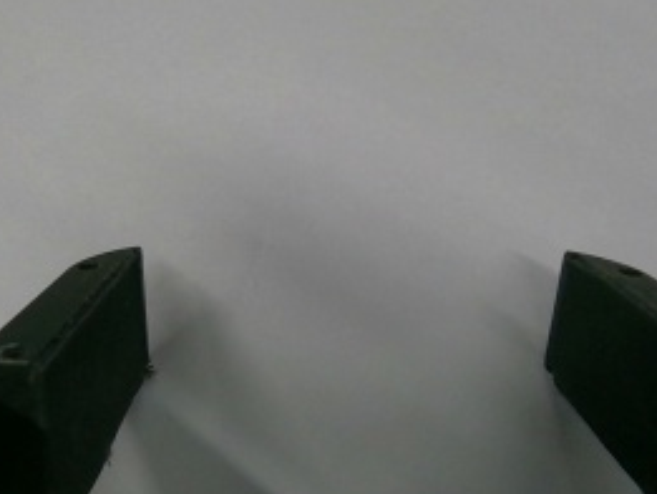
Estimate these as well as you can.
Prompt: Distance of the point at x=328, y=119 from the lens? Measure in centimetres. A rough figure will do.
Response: 14

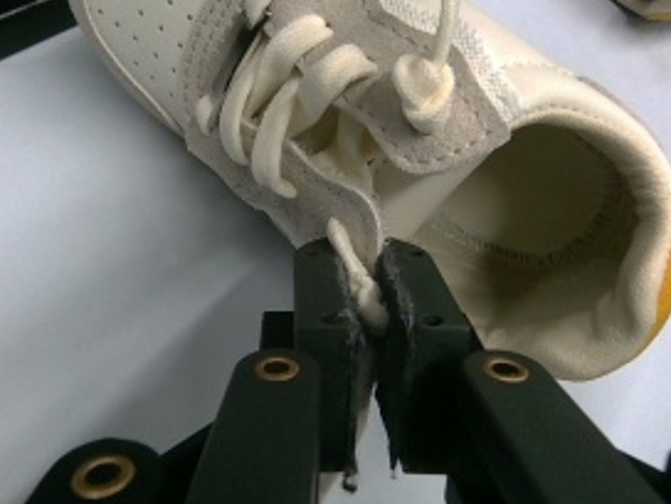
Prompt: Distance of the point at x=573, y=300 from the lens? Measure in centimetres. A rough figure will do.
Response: 12

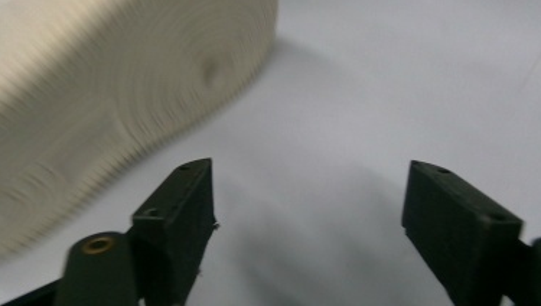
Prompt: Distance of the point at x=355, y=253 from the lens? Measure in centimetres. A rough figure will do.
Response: 12

